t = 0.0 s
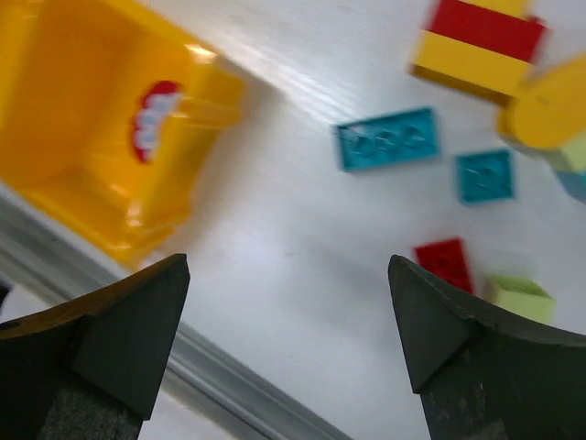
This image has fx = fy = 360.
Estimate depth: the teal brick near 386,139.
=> Roughly 23.1 cm
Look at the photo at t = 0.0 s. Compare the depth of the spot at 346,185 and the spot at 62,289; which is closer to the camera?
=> The spot at 346,185
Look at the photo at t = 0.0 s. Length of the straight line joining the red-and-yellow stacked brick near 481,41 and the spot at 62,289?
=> Roughly 40.8 cm
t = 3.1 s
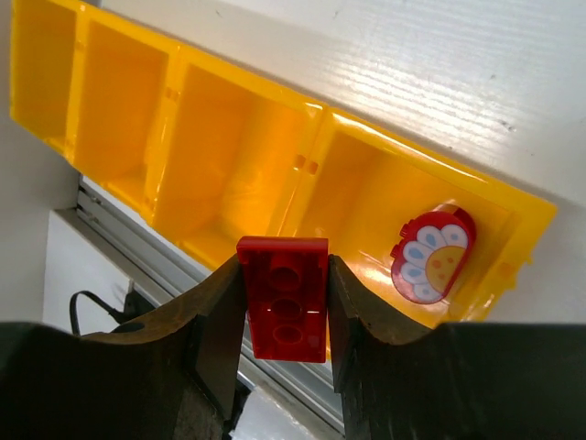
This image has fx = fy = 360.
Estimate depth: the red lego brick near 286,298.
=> Roughly 13.3 cm
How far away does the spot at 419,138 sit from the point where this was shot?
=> Roughly 24.8 cm
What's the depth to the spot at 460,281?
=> Roughly 22.6 cm
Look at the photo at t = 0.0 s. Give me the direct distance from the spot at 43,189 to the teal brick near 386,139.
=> Roughly 26.0 cm
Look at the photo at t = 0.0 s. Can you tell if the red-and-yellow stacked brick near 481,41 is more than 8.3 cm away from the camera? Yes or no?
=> Yes
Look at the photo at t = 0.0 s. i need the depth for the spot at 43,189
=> Roughly 27.6 cm
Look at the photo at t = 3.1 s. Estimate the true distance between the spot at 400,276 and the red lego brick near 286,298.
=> Roughly 12.0 cm
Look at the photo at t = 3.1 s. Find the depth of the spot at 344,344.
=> Roughly 8.2 cm
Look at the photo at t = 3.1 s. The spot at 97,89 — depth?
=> Roughly 31.8 cm
